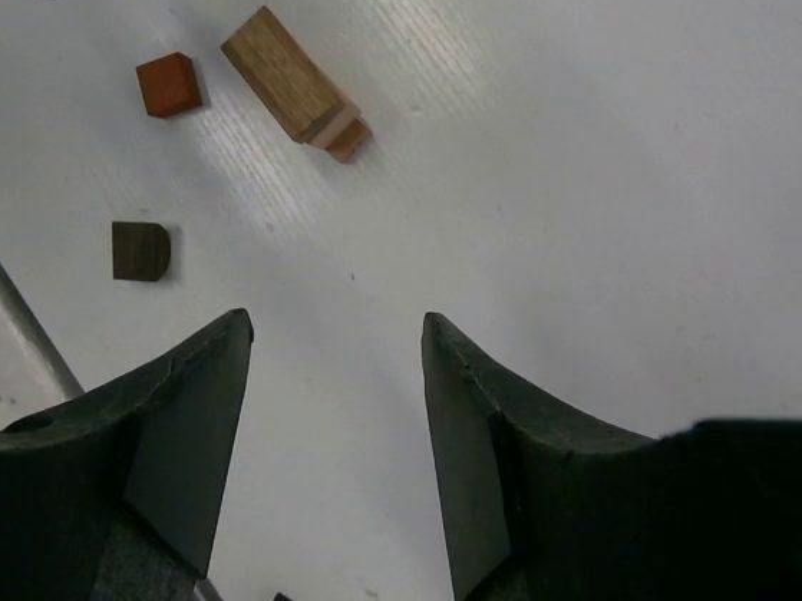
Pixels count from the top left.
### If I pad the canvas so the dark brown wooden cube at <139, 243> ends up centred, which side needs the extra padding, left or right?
left

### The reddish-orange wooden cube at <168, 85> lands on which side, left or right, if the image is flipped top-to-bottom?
left

